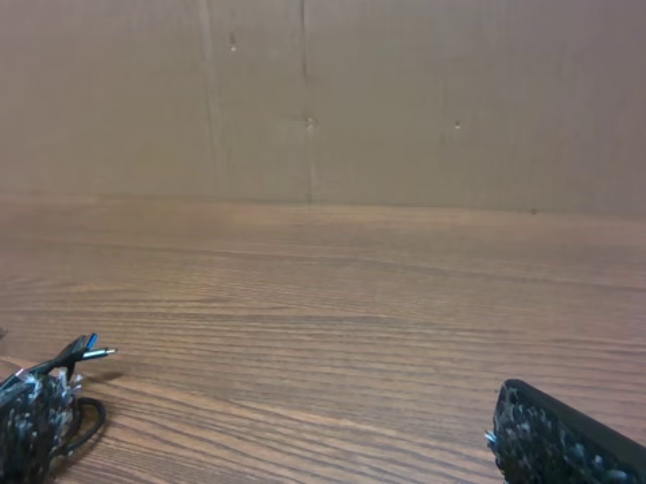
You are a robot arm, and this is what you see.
Measured from the camera, pixel x=617, y=89 is 0.514 meters away.
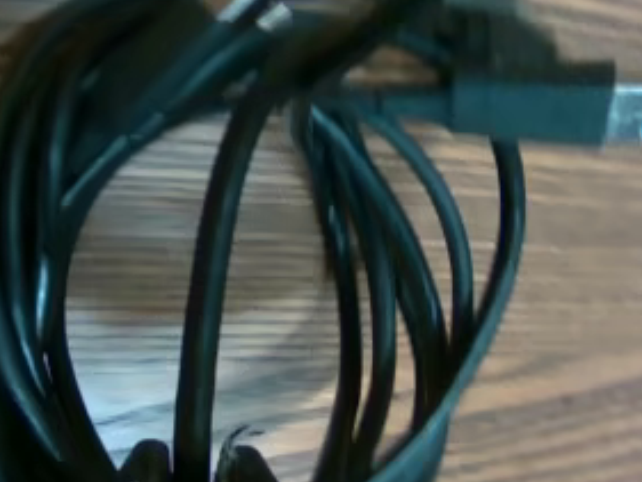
Measured from the camera, pixel x=556, y=129 is 0.155 meters away.
